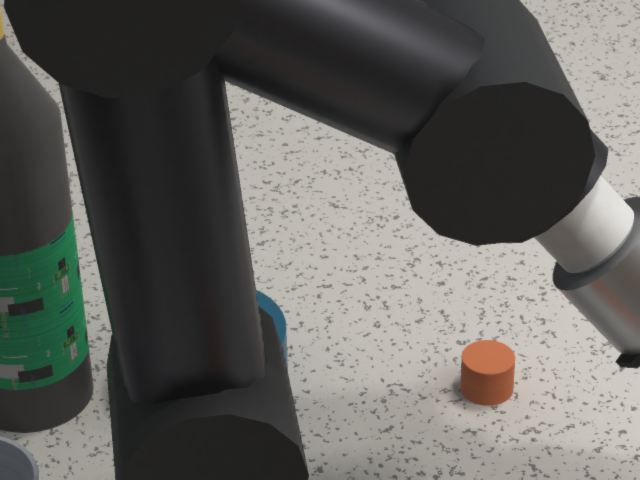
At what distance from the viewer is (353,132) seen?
0.987 metres

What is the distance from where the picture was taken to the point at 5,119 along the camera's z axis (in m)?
1.121

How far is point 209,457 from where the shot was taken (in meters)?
1.003

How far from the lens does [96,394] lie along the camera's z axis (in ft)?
4.231

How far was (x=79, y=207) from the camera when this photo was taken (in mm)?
1482

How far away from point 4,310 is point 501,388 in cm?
35.2

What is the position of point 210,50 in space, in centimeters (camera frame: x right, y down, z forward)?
(-5.2, -9.0, 85.1)

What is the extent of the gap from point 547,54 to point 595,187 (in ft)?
0.282

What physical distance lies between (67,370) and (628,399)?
0.399m

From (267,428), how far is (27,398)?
0.299 metres

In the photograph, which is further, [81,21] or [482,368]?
[482,368]

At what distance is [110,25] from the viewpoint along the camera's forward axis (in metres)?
0.835

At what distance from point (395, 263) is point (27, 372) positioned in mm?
328

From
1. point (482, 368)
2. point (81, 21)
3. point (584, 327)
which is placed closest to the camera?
point (81, 21)

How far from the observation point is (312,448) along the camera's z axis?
1239 mm

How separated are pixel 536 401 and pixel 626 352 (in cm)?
19.6

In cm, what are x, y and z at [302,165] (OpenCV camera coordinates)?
(-1.5, -6.4, 152.7)

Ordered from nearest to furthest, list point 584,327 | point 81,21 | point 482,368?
point 81,21
point 482,368
point 584,327

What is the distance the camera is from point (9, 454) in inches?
43.34

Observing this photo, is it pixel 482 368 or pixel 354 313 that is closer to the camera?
pixel 482 368

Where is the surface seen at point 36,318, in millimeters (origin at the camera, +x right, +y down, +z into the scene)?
(-191, 53, 1202)

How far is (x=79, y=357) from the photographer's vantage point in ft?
4.105

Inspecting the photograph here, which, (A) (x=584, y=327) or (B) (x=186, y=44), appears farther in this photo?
(A) (x=584, y=327)
